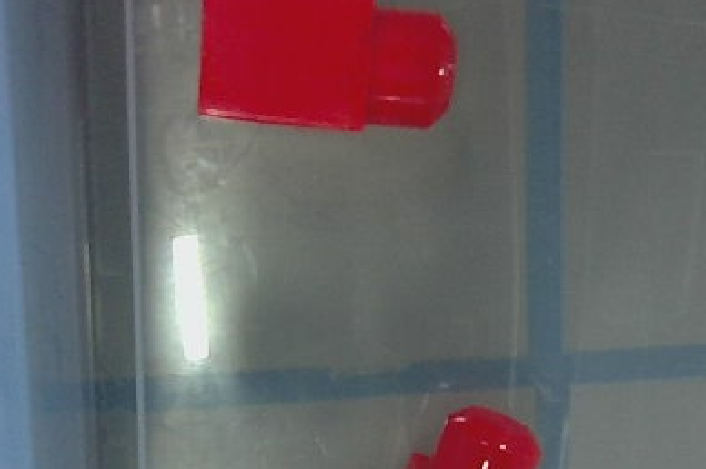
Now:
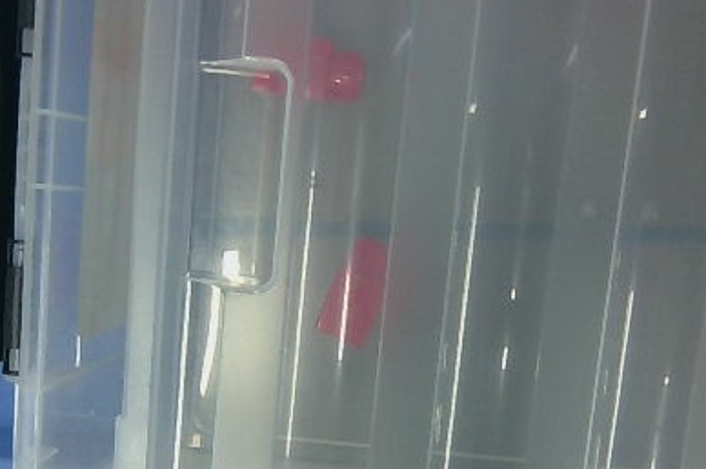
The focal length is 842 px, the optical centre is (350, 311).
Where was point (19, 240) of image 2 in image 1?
out of view
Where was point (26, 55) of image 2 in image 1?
out of view
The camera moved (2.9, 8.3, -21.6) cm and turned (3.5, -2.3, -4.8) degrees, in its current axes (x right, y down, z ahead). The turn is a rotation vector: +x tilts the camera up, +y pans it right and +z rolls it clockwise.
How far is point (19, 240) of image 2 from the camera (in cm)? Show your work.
Same point in image 1: out of view, so can't triangulate
Estimated depth ≈ 32.7 cm
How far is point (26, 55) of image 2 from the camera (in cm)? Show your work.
Same point in image 1: out of view, so can't triangulate
Estimated depth ≈ 31.8 cm
